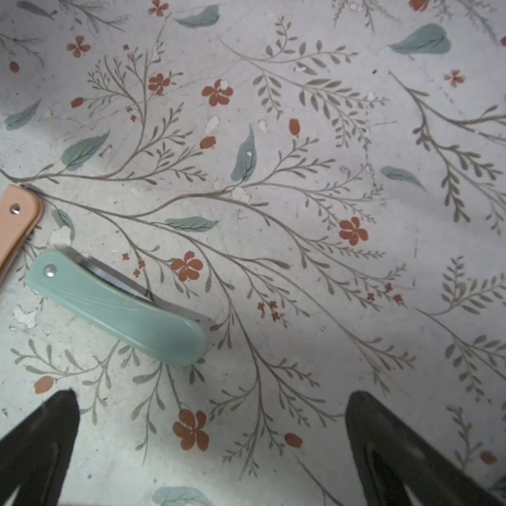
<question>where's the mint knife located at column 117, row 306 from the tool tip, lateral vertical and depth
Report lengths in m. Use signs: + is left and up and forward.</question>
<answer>+0.048, +0.000, +0.051</answer>
